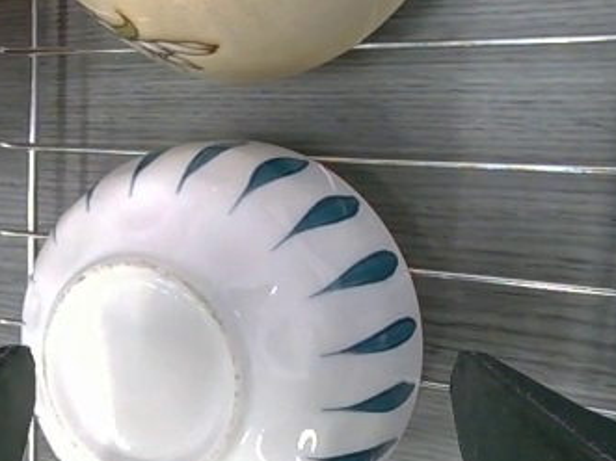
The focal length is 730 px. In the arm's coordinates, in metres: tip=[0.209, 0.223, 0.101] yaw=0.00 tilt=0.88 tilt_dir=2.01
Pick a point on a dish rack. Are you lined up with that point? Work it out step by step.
Dish rack: at (529, 216)
Going straight down, the gripper lands at: (264, 357)
Gap right in the image ≈ 0.045 m
Gap up in the image ≈ 0.031 m
Image right, in the arm's axes = (cos(yaw), sin(yaw)) = (cos(0.00), sin(0.00)) = (1.000, 0.000)
Image up, in the arm's axes = (-sin(yaw), cos(yaw)) = (0.000, 1.000)
Move = gap right × image right + gap up × image up = 0.045 × (1.000, 0.000) + 0.031 × (0.000, 1.000) = (0.045, 0.031) m
Target = tip + move = (0.209, 0.223) + (0.045, 0.031) = (0.254, 0.254) m
Distance to move = √(0.045² + 0.031²) = 0.055 m
Lined up (within 0.02 m)? 0.055 ≥ 0.02, so no
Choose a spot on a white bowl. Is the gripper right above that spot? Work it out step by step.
White bowl: at (222, 331)
Going straight down, the gripper lands at: (264, 357)
Gap right in the image ≈ -0.008 m
Gap up in the image ≈ 0.006 m
Image right, in the arm's axes = (cos(yaw), sin(yaw)) = (cos(0.00), sin(0.00)) = (1.000, 0.000)
Image up, in the arm's axes = (-sin(yaw), cos(yaw)) = (0.000, 1.000)
Move = gap right × image right + gap up × image up = -0.008 × (1.000, 0.000) + 0.006 × (0.000, 1.000) = (-0.008, 0.006) m
Target = tip + move = (0.209, 0.223) + (-0.008, 0.006) = (0.201, 0.229) m
Distance to move = √((-0.008)² + 0.006²) = 0.010 m
Lined up (within 0.02 m)? 0.010 < 0.02, so yes
